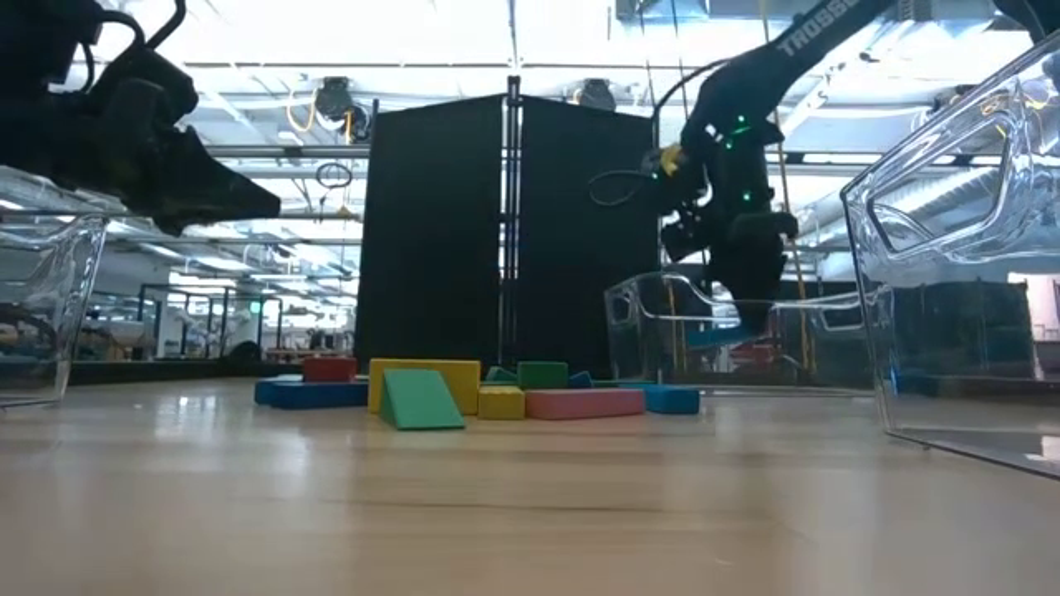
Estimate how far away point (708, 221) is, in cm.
53.9
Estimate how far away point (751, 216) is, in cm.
47.2
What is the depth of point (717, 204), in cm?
54.9
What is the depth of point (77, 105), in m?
0.374
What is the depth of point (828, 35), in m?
0.520
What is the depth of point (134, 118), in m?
0.327
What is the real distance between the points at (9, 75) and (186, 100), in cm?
11.4
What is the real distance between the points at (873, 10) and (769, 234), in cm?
25.3
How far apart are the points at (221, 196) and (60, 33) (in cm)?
14.6
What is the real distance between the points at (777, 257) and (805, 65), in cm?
20.7
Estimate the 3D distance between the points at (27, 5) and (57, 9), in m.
0.016
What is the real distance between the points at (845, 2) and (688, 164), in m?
0.199
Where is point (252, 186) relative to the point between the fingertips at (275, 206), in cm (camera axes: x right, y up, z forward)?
-0.8, 1.2, -2.0
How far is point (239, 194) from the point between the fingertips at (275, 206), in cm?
3.1
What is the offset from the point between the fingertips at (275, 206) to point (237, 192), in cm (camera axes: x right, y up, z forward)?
-1.6, 0.5, -2.7
